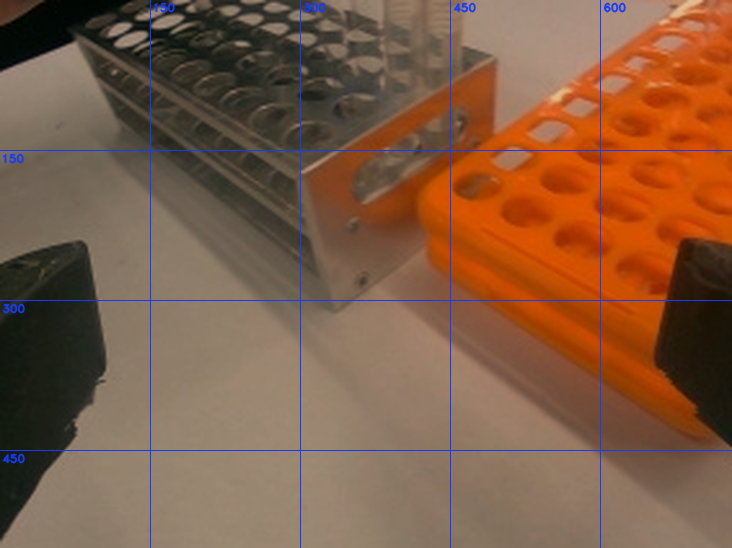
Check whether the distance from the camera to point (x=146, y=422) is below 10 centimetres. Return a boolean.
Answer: false
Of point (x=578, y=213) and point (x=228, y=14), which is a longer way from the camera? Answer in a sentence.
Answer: Out of point (x=578, y=213) and point (x=228, y=14), the one further from the camera is point (x=228, y=14).
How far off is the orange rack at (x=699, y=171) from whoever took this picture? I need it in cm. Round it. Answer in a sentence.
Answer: The orange rack at (x=699, y=171) appears at a camera distance of 20 centimetres.
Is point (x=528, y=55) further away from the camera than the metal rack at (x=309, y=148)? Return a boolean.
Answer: true
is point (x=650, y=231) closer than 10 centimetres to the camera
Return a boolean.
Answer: false
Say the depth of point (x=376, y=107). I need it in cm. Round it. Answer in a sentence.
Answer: Point (x=376, y=107) is at a depth of 21 centimetres.
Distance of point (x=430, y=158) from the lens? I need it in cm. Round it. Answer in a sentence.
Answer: Point (x=430, y=158) lies at roughly 23 centimetres from the camera.
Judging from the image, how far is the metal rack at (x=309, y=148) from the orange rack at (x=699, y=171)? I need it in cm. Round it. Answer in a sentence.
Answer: The 3D distance between the metal rack at (x=309, y=148) and the orange rack at (x=699, y=171) comes to 14 centimetres.
